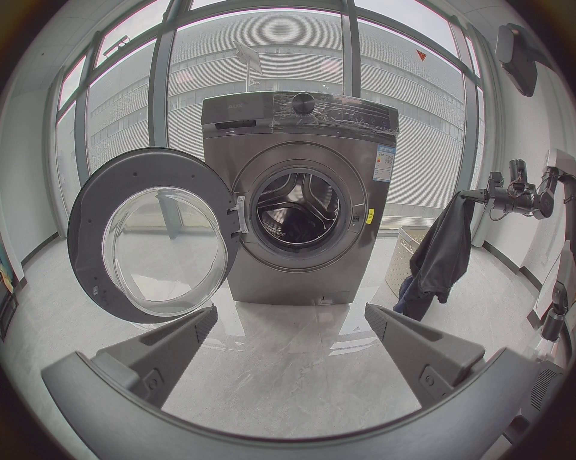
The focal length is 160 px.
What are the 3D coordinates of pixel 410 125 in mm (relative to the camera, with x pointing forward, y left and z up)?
(969, -1069, 906)

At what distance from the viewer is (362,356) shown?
18.59 inches

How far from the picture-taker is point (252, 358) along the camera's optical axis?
48.0cm

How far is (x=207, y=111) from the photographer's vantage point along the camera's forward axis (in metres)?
0.349

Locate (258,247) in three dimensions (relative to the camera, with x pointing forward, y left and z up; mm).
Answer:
(566, 109, -68)

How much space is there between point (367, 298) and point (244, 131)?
92.8 centimetres

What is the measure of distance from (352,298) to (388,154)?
2.102 ft

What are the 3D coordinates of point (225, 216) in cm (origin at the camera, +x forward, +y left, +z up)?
(42.7, 17.9, 3.5)

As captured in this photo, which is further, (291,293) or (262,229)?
(291,293)

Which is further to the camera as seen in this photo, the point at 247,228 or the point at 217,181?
the point at 247,228

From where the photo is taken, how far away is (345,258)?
57.3 centimetres

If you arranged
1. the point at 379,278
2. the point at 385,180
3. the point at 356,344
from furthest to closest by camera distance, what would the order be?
1. the point at 379,278
2. the point at 356,344
3. the point at 385,180

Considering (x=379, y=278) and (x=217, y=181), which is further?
(x=379, y=278)

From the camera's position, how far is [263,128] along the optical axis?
37.8cm

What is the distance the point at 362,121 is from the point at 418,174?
134.2 cm

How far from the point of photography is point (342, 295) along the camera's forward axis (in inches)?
26.46

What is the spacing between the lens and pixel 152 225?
10.49 inches

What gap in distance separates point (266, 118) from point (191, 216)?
31.3 centimetres

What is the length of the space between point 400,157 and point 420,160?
0.253 meters

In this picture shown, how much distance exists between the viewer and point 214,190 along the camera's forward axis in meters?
0.376

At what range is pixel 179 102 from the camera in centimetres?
87.6

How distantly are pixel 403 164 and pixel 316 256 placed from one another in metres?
1.288

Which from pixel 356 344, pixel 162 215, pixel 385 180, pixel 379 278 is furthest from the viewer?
pixel 379 278
